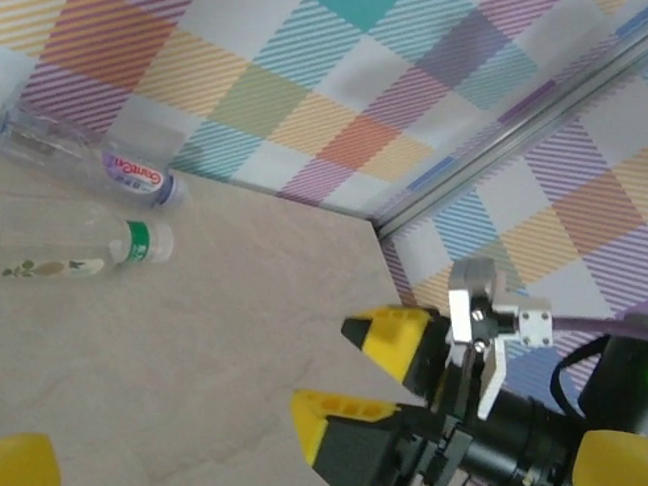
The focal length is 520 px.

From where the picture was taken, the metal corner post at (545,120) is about 75cm away.
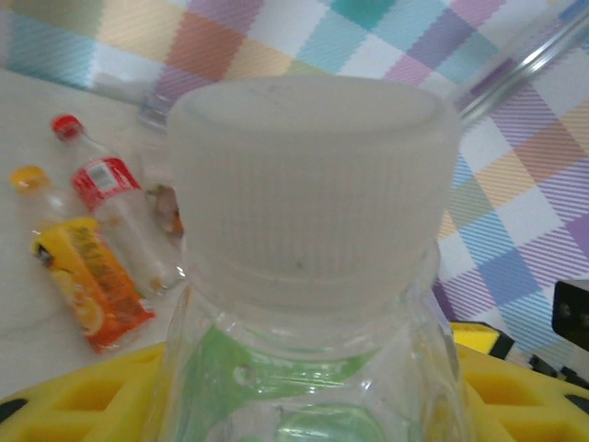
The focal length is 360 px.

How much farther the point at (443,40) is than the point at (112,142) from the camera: 11cm.
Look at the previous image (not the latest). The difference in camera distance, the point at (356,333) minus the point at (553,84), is -35cm.
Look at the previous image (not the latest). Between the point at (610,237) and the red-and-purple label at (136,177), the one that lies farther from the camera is the point at (610,237).
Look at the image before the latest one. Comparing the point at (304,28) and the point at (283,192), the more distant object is the point at (283,192).
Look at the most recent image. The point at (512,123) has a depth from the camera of 72cm.
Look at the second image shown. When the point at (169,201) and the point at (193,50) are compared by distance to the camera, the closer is the point at (169,201).
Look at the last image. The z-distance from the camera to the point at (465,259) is 77cm.
